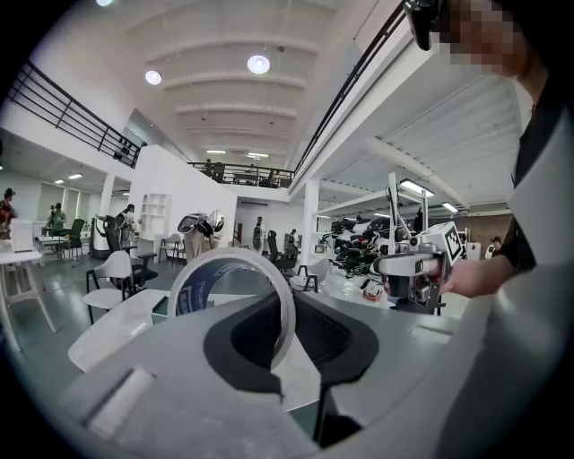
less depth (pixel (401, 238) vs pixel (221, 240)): Pixel (401, 238).
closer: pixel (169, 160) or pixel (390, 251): Pixel (390, 251).
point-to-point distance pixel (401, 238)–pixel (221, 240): 357 cm.
